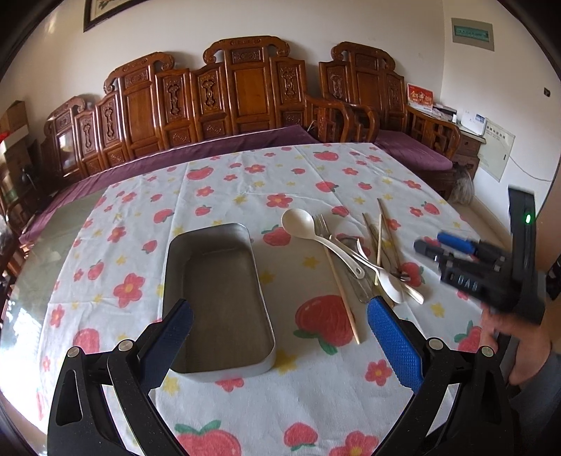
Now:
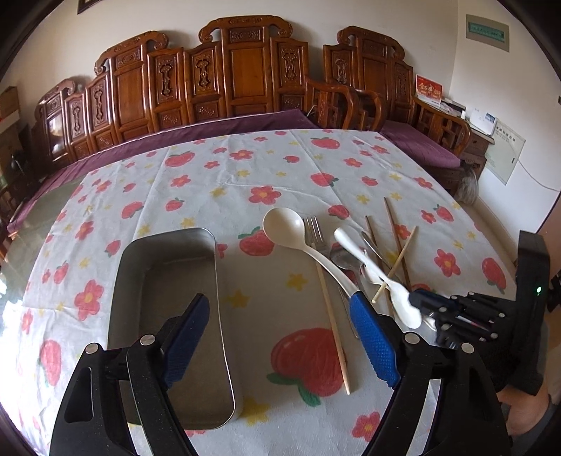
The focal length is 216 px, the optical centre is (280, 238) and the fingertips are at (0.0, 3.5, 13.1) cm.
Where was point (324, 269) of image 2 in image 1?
[331, 251]
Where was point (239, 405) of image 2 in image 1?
[272, 357]
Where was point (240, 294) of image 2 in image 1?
[267, 273]
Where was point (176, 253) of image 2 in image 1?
[213, 244]
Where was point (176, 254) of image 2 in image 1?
[213, 246]
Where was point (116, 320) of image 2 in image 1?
[168, 300]
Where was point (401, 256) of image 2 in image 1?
[392, 242]
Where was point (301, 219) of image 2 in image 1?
[311, 216]
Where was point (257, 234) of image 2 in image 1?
[276, 229]
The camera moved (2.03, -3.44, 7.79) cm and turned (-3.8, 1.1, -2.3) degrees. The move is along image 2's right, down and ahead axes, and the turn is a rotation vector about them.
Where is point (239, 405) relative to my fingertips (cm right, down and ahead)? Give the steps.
Match in image 1: (272, 357)
Lens distortion: too large to triangulate
Estimated depth ≈ 13.9 cm
Right of the camera ≈ -3.4 cm
Down from the camera ≈ 14.0 cm
Offset = (right, down, depth) − fingertips = (-3.4, 14.0, 13.9) − (0.0, 3.5, 13.1) = (-3.4, 10.5, 0.8) cm
Would the fingertips close on that exact spot? no
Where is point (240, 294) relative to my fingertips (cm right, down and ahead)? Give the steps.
Match in image 1: (267, 273)
Lens distortion: small
Corrected for the turn = (267, 273) rotated by (3.8, -1.1, 2.3) degrees = (262, 258)
Shift in y = 258 − 294 = -36 px
Pixels from centre = 258 − 238 = 20 px
Depth = (focal length × move down − pixels from centre × move ahead) / shift = (216 × (-3.44) − 20 × 7.79) / (-36) = (-743.04 − 155.8) / (-36) = -898.84 / (-36) = 25.0 cm
Right of the camera ≈ -4.8 cm
Down from the camera ≈ 6.6 cm
Offset = (right, down, depth) − fingertips = (-4.8, 6.6, 25.0) − (0.0, 3.5, 13.1) = (-4.8, 3.1, 11.9) cm
Would the fingertips close on that exact spot? no
